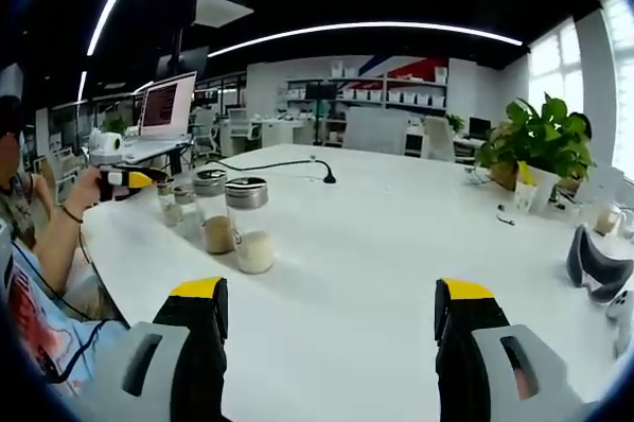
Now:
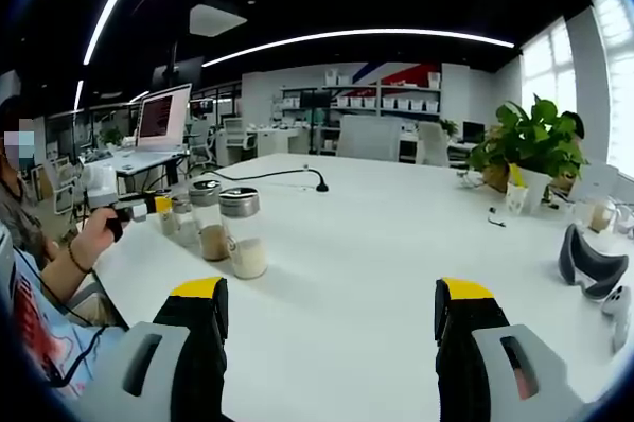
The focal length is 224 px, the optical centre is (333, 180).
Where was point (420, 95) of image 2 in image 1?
[426, 90]
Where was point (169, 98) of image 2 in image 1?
[173, 86]
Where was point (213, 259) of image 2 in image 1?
[217, 252]
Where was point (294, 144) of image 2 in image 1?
[298, 136]
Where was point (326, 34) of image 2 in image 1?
[333, 26]
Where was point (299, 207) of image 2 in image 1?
[306, 198]
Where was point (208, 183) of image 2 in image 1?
[213, 173]
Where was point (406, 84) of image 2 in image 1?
[412, 78]
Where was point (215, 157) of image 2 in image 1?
[219, 147]
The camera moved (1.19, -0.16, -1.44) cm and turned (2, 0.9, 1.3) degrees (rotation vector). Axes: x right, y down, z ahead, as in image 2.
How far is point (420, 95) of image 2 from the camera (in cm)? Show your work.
Match in image 1: (426, 90)
Lens distortion: too large to triangulate
Depth ~ 455.1 cm
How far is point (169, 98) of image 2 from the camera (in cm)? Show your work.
Match in image 1: (173, 86)
Lens distortion: too large to triangulate
Depth ~ 64.3 cm
